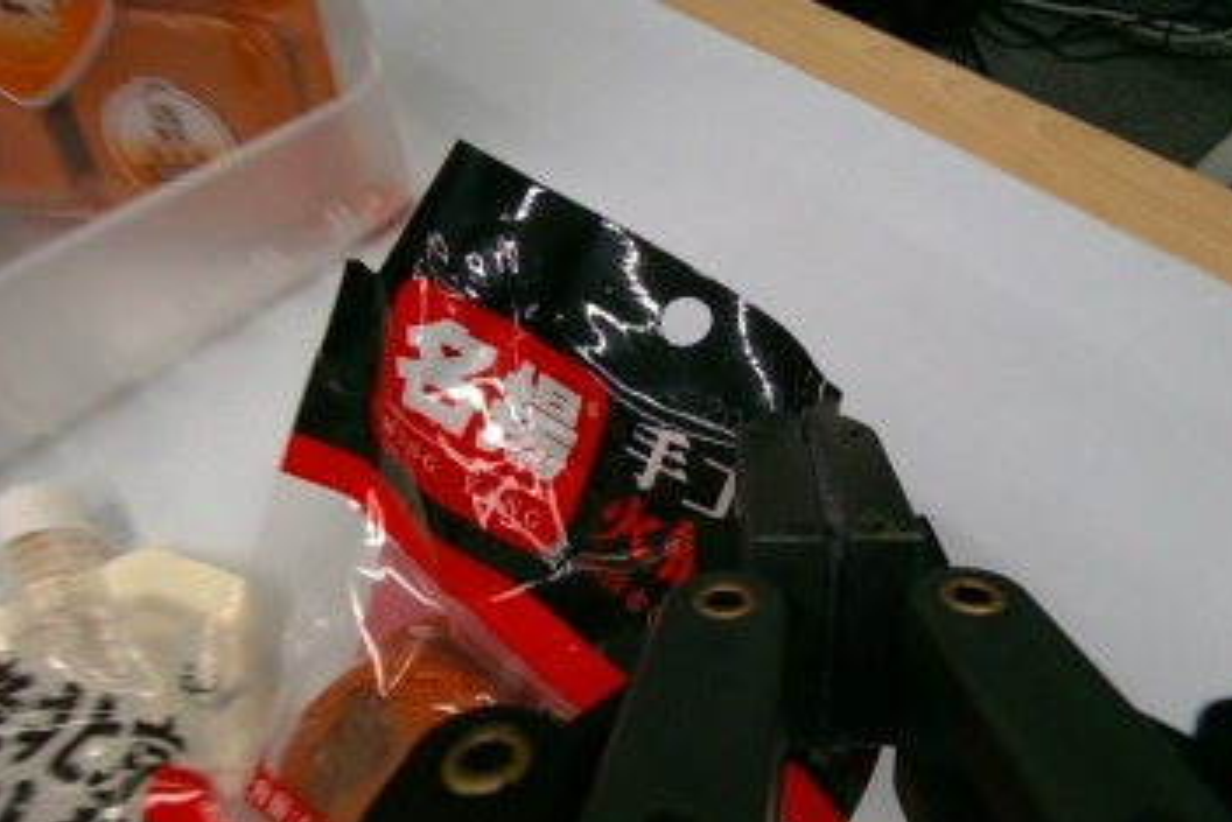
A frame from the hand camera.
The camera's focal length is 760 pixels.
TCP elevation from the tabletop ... 3.2 inches
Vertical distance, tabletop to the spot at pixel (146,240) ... 1.7 inches
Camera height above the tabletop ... 7.0 inches
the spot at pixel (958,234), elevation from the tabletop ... 0.0 inches
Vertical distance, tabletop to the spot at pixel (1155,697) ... 0.0 inches
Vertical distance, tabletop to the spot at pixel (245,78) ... 2.1 inches
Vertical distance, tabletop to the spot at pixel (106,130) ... 1.8 inches
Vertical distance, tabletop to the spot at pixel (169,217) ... 1.8 inches
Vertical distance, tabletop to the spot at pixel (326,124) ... 1.9 inches
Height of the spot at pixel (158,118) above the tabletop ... 1.9 inches
